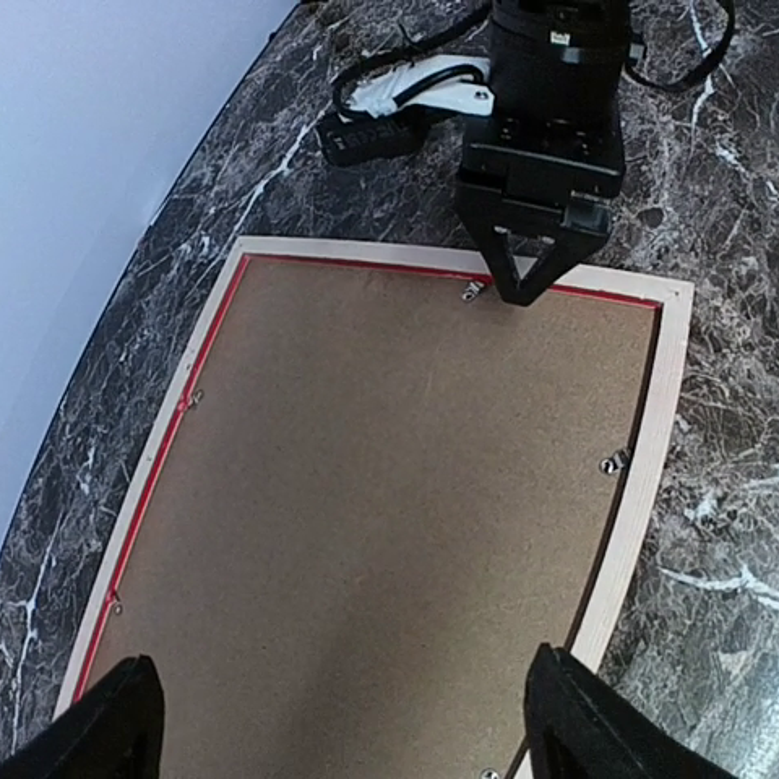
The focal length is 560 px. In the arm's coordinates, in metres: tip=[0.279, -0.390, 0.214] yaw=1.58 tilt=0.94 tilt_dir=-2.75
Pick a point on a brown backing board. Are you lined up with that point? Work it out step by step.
Brown backing board: at (375, 518)
Going straight down, the gripper lands at: (522, 641)
Offset right in the picture: about -0.079 m
Offset up in the picture: about 0.076 m
Picture right, in the arm's axes = (cos(yaw), sin(yaw)) = (cos(1.58), sin(1.58)) = (-0.009, 1.000)
Picture up, in the arm's axes = (-sin(yaw), cos(yaw)) = (-1.000, -0.009)
Move = offset right * picture right + offset up * picture up = -0.079 * (-0.009, 1.000) + 0.076 * (-1.000, -0.009) = (-0.075, -0.080) m
New position = tip + move = (0.279, -0.390) + (-0.075, -0.080) = (0.204, -0.470) m
Length of the move = sqrt((-0.075)^2 + (-0.080)^2) = 0.110 m
Lined up (within 0.02 m)? 0.110 >= 0.02, so no
